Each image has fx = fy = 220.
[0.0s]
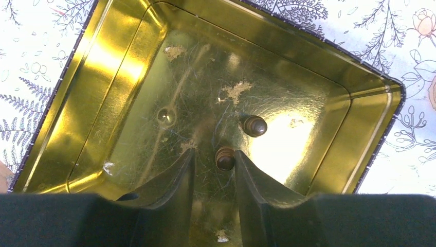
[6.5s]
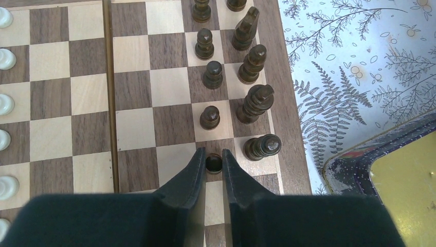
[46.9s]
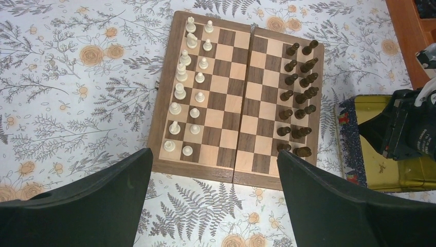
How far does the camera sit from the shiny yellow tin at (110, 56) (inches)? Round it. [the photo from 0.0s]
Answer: 6 inches
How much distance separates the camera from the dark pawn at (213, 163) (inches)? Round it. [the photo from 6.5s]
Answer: 6 inches
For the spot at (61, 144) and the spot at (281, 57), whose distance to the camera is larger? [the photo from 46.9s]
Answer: The spot at (281, 57)
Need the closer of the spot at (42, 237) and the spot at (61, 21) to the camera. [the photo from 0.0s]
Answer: The spot at (42, 237)
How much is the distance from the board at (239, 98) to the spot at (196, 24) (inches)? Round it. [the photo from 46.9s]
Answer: 6 inches
